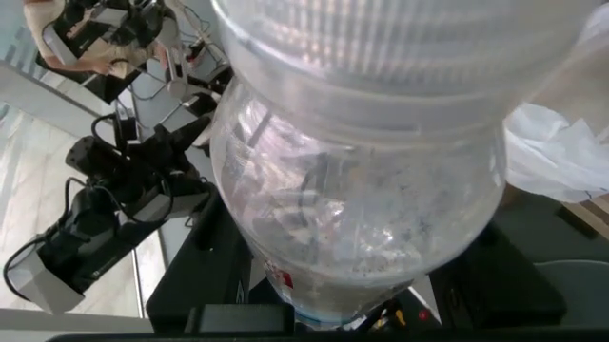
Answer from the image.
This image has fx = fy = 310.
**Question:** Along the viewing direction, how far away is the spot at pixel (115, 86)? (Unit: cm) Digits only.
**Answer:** 168.7

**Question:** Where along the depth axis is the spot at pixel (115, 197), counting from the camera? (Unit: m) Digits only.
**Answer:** 0.478

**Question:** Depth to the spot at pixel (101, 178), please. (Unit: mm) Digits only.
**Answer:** 457

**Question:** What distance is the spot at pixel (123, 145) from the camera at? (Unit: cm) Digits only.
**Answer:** 45.9

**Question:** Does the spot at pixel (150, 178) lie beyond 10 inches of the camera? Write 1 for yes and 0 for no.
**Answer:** 1

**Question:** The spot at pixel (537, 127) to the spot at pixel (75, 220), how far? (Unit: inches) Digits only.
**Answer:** 27.4

